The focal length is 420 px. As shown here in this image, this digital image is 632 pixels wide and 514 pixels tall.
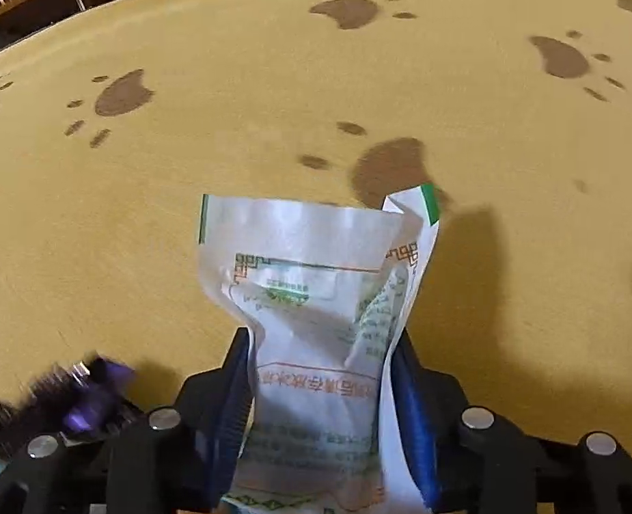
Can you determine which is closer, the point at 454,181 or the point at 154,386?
the point at 154,386

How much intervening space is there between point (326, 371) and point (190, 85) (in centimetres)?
17.7

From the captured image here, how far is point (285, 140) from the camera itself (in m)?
0.178

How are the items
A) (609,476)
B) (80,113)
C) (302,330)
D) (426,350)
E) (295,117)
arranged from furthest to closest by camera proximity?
(80,113) > (295,117) > (426,350) > (302,330) > (609,476)

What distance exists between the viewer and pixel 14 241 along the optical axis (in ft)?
0.557

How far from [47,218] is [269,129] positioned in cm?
11.7

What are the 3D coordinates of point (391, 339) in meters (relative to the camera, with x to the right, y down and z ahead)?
(0.018, 0.020, 0.100)

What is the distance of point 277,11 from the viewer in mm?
234

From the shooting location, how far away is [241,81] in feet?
0.662

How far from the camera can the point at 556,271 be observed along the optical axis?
135mm

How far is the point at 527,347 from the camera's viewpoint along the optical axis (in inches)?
4.88

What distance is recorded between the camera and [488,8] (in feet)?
0.718

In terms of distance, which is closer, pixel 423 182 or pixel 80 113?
pixel 423 182

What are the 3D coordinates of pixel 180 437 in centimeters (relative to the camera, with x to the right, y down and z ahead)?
(-2.6, 3.5, 7.3)

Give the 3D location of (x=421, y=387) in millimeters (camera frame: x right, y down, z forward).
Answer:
(23, 29, 87)

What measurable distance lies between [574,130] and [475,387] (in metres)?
0.131

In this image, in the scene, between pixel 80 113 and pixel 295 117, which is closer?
pixel 295 117

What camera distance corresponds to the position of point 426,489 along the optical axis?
0.068 meters

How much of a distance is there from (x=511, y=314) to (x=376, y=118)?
0.102m

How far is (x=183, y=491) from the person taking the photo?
0.064 m

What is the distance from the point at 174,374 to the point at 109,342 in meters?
0.031

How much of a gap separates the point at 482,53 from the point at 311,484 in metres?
0.215

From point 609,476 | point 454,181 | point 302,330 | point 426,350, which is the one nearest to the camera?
point 609,476
